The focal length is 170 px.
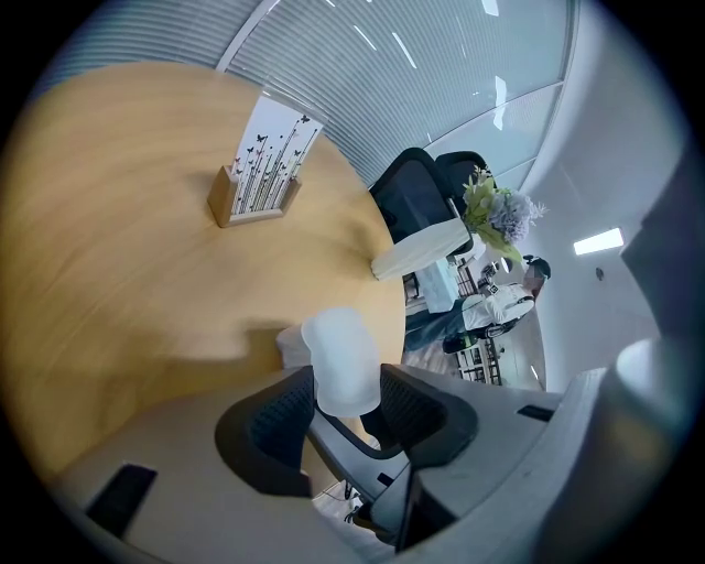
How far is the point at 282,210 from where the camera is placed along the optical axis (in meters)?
0.223

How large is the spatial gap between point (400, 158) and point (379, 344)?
63.0cm

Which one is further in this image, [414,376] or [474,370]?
[474,370]

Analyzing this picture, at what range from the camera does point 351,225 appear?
1.297 ft

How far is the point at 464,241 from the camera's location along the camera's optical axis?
10.99 inches

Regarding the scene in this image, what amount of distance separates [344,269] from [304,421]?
0.252 meters

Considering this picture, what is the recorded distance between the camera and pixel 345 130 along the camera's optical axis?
2.185ft

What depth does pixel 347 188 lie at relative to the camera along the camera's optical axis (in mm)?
473

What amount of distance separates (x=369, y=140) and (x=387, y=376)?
1.090 m

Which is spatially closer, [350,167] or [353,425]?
[353,425]

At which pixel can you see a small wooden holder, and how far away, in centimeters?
[223,199], 13.5 centimeters

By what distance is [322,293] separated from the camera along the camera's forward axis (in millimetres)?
243

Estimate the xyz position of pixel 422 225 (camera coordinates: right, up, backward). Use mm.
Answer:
(304, 247, -667)

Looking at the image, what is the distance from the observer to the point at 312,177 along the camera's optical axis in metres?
0.345

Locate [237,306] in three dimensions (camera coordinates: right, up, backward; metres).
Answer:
(-0.116, -0.025, -0.148)

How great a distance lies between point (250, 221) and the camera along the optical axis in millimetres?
190

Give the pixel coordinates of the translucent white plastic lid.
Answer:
(344, 354)

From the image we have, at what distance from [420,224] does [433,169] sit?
235 mm

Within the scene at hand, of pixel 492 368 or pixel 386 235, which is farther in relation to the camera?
pixel 492 368
